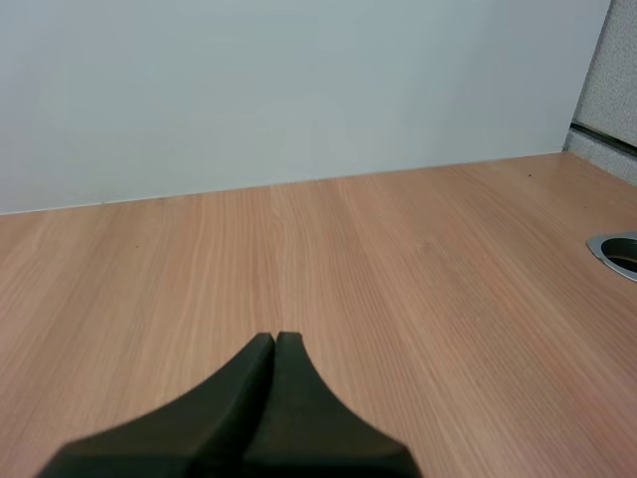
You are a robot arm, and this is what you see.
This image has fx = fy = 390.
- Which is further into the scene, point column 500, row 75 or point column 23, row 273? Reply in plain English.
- That would be point column 500, row 75.
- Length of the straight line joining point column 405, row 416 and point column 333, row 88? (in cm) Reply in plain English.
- roughly 34.5 centimetres
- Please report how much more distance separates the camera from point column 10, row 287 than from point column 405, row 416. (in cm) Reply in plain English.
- Point column 10, row 287 is farther by 11.5 centimetres.
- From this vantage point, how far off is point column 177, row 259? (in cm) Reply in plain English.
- The camera is 36.9 centimetres from point column 177, row 259.
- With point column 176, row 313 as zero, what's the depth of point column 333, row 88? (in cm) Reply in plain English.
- Approximately 12.0 centimetres.
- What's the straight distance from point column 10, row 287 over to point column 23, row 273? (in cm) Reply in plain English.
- Looks like 1.9 centimetres.
